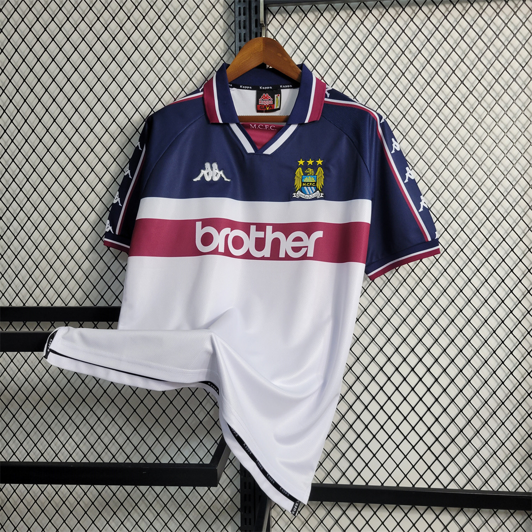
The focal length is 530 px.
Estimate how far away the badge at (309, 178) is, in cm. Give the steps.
Endpoints: (310, 158), (310, 199)
Actual size ≈ 7.5 cm
Size in pixels = 199 − 158 = 41 px
Distance = focal length × actual size ÷ size in pixels = 530 × 7.5 ÷ 41 = 97.0 cm
